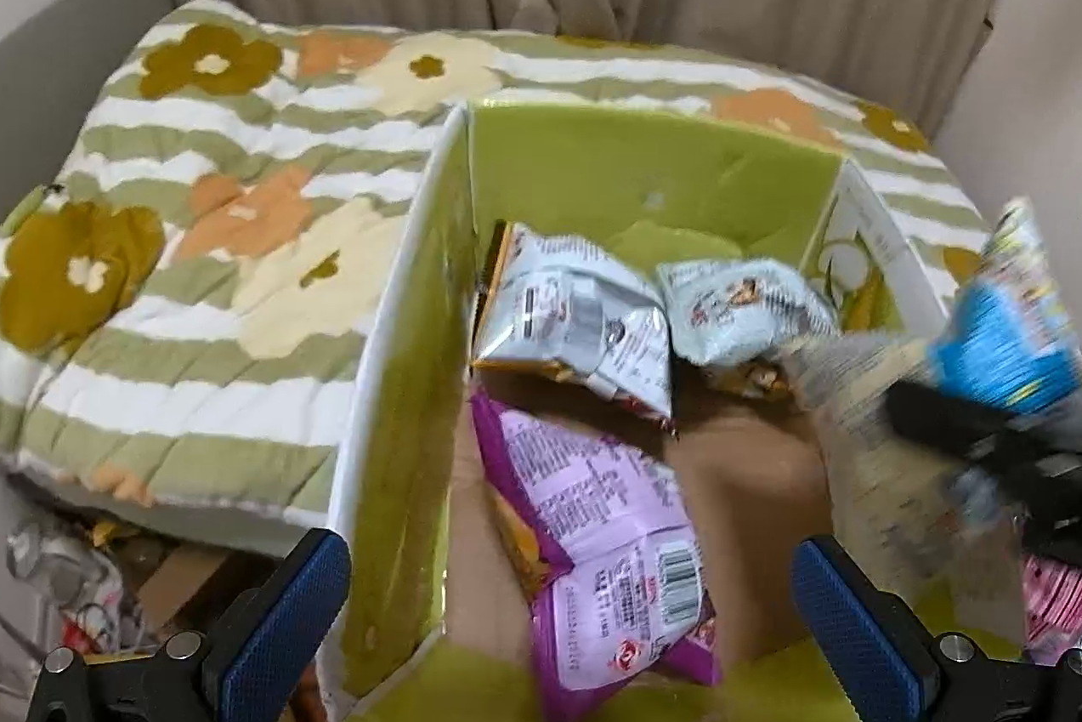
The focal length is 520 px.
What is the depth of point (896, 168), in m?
0.903
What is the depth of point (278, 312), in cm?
56.0
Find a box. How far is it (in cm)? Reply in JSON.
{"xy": [400, 682], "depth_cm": 17.9}
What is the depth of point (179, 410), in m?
0.478
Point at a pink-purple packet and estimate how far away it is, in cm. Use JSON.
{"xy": [622, 601], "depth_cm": 18.0}
